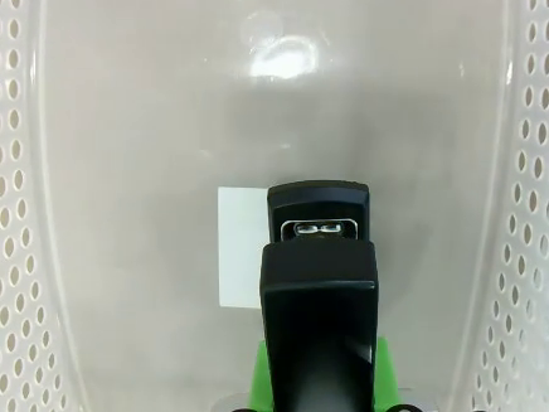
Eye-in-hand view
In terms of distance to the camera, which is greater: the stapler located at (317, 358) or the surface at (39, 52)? the surface at (39, 52)
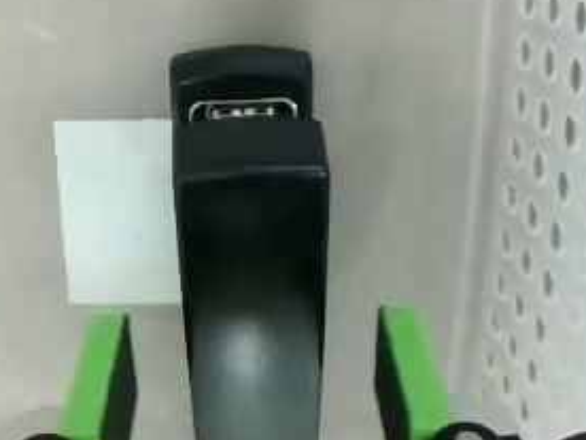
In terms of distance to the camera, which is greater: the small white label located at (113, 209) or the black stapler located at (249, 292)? the small white label
